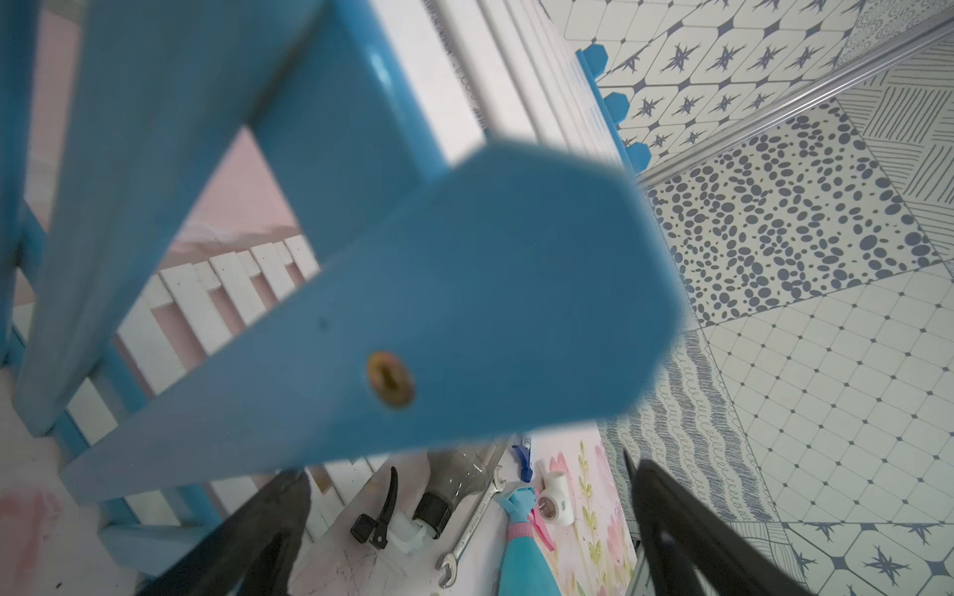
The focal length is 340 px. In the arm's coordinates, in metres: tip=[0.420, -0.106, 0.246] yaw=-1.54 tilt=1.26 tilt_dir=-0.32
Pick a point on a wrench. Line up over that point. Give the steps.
Wrench: pixel (448, 561)
Going straight down, the gripper lands at: (225, 519)
Offset right in the picture ≈ 0.222 m
Offset up in the picture ≈ -0.022 m
Picture right, in the arm's axes = (cos(yaw), sin(yaw)) = (cos(-1.54), sin(-1.54)) = (0.031, -1.000)
Picture up, in the arm's axes = (-sin(yaw), cos(yaw)) = (1.000, 0.031)
Move = offset right × picture right + offset up × picture up = 0.222 × (0.031, -1.000) + (-0.022) × (1.000, 0.031) = (-0.015, -0.223) m
Target = tip + move = (0.420, -0.106) + (-0.015, -0.223) = (0.405, -0.329) m
Distance to move = √((-0.015)² + (-0.223)²) = 0.224 m
Lined up before moving (within 0.02 m)? 0.224 ≥ 0.02, so no
